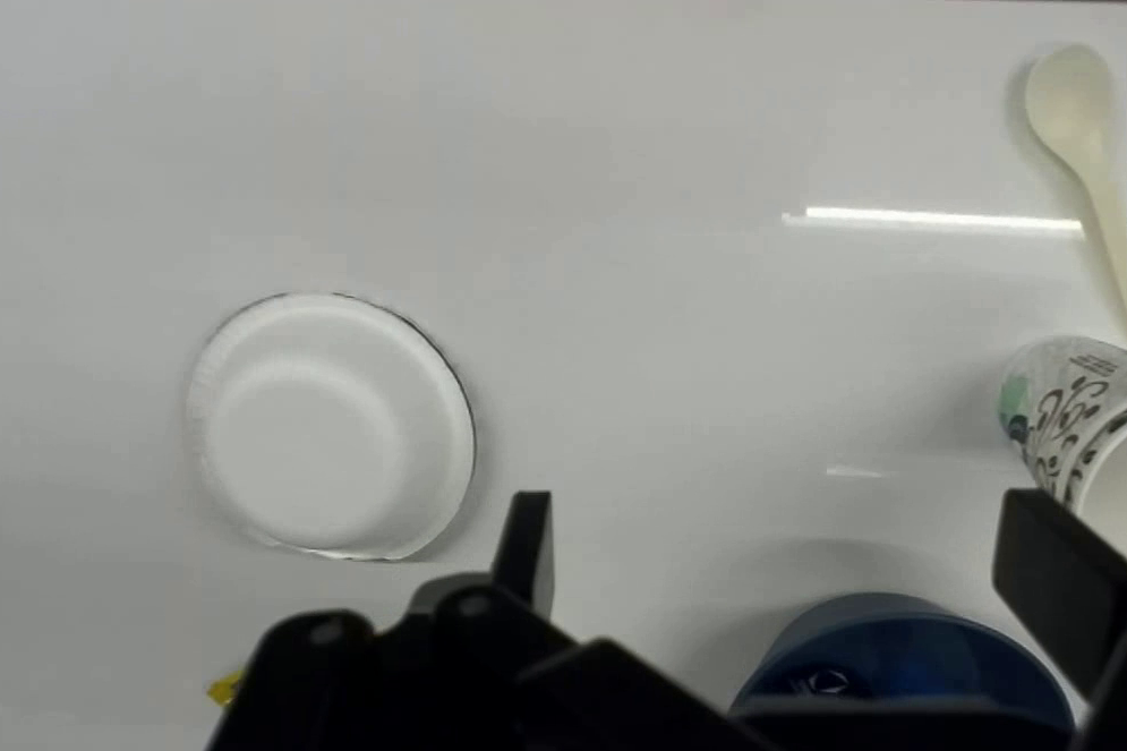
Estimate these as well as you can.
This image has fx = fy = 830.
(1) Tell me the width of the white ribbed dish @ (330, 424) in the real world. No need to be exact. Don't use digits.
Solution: Six inches.
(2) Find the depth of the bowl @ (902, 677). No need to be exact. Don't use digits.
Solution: Eighteen inches.
